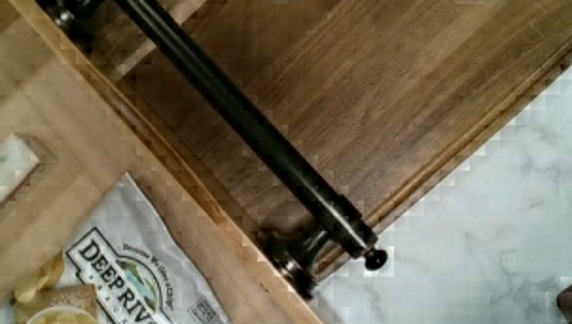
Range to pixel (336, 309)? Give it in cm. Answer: 44.7 centimetres or so.
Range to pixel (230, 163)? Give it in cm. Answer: 44.5 centimetres or so.
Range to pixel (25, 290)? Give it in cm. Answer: 40.3 centimetres or so.
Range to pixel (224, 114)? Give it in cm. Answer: 37.9 centimetres or so.
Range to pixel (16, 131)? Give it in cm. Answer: 43.9 centimetres or so.
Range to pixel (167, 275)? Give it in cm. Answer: 40.4 centimetres or so.
